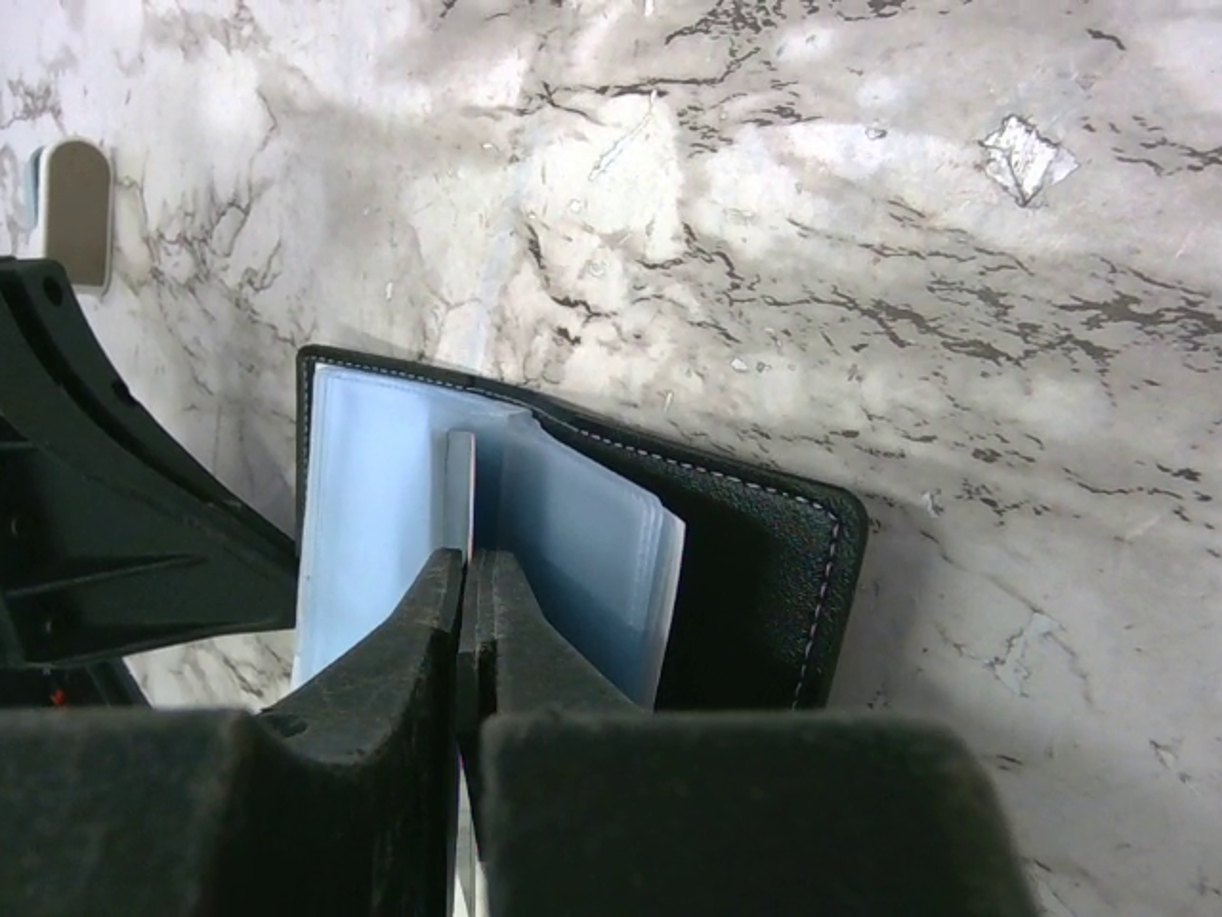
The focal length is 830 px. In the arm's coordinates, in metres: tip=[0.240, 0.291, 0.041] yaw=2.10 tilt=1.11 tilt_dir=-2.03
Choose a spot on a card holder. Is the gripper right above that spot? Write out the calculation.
Card holder: pixel (772, 554)
Where the gripper would land: (539, 556)
Error right in the picture: about 0.046 m
Error up in the picture: about 0.003 m
Picture right, in the arm's axes = (cos(yaw), sin(yaw)) = (cos(2.10), sin(2.10)) = (-0.505, 0.863)
Picture up, in the arm's axes = (-sin(yaw), cos(yaw)) = (-0.863, -0.505)
Move = error right * picture right + error up * picture up = 0.046 * (-0.505, 0.863) + 0.003 * (-0.863, -0.505) = (-0.026, 0.038) m
Target = tip + move = (0.240, 0.291) + (-0.026, 0.038) = (0.214, 0.329) m
Length of the move = sqrt((-0.026)^2 + 0.038^2) = 0.046 m
Lined up (within 0.02 m)? 0.046 >= 0.02, so no
